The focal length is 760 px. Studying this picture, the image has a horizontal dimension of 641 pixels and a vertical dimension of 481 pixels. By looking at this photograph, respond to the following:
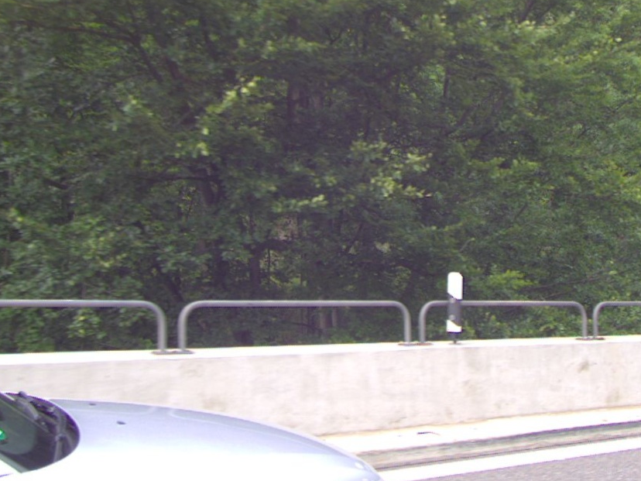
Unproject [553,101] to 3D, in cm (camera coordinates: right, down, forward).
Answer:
(434, -246, 1418)

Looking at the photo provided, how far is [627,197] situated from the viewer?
41.1 feet

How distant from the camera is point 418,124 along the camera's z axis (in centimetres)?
1196

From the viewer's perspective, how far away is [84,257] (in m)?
8.81

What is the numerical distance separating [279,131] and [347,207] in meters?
1.78

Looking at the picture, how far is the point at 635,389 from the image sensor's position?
332 inches

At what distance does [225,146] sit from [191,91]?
85 cm

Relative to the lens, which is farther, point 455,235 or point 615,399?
point 455,235

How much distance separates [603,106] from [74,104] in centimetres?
1387

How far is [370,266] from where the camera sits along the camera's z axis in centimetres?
1459

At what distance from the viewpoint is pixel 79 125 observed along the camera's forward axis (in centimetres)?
893

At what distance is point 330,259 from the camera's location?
14.0 meters

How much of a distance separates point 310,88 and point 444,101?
3580mm

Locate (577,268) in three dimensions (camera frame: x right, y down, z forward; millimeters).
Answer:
(4862, 508, 14290)

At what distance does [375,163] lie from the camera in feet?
30.0

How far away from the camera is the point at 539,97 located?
39.2 ft

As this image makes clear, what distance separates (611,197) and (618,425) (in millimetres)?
6733

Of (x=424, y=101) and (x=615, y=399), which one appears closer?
(x=615, y=399)

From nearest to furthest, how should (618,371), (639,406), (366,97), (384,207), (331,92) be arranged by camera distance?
(639,406), (618,371), (331,92), (384,207), (366,97)

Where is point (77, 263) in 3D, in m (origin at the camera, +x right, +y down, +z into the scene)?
(-2.89, 0.27, 9.10)

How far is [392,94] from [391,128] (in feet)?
16.7

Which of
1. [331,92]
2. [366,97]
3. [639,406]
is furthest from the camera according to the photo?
[366,97]

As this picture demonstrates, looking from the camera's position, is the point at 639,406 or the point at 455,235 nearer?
the point at 639,406
